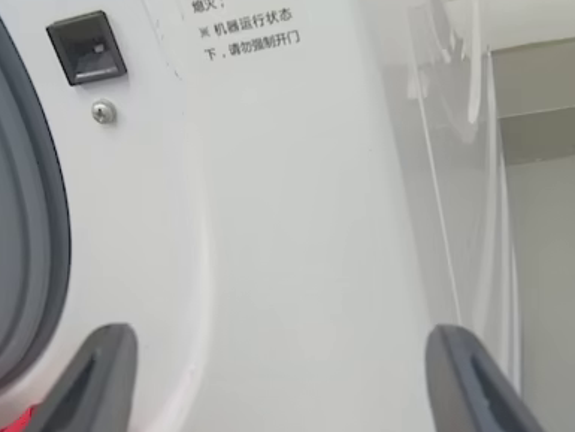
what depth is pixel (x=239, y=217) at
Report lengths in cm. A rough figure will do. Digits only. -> 24
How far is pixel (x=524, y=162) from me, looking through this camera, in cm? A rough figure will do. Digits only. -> 101
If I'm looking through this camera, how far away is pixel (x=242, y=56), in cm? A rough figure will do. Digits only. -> 21
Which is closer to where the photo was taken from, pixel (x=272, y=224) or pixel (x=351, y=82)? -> pixel (x=351, y=82)
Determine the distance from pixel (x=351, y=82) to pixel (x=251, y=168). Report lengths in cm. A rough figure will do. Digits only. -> 4
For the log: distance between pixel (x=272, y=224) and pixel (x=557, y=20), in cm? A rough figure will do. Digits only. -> 94
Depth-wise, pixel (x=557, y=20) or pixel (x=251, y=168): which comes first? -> pixel (x=251, y=168)
